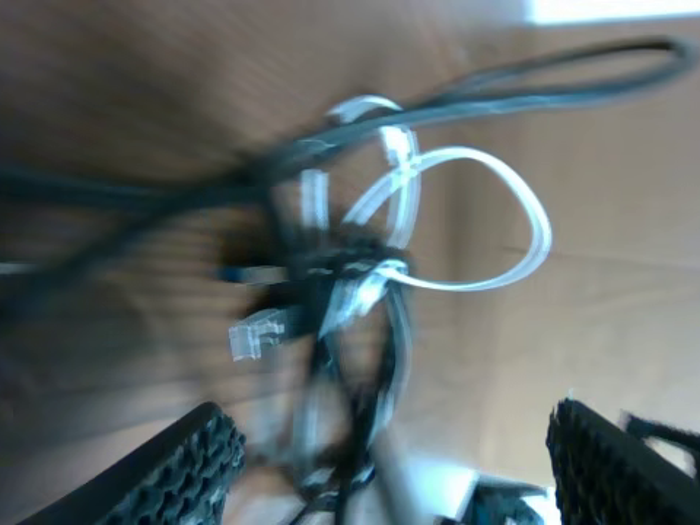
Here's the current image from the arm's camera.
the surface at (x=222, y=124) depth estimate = 12.6 cm.
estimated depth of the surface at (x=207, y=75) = 11.9 cm.
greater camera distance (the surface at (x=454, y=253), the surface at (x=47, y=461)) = The surface at (x=454, y=253).
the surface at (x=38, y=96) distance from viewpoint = 8.4 cm.
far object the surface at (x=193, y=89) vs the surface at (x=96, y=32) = The surface at (x=193, y=89).
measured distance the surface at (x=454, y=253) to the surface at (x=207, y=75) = 31.8 cm.
